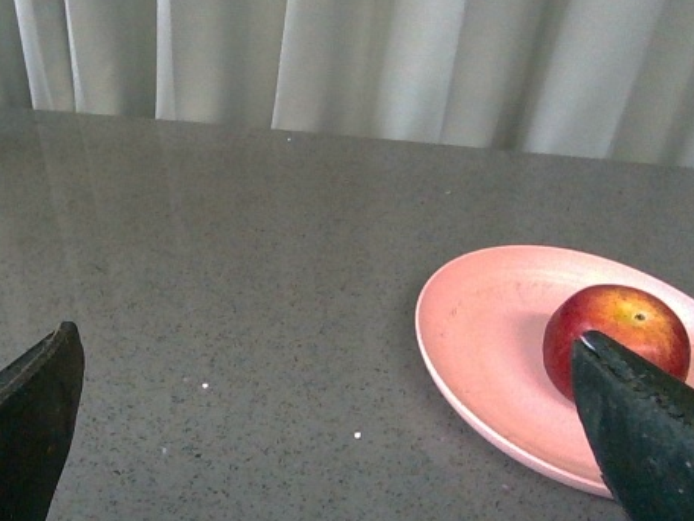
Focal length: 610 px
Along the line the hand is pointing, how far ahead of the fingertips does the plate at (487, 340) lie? ~26.2 centimeters
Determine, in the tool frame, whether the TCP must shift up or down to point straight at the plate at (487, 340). down
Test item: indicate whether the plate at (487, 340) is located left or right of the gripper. right
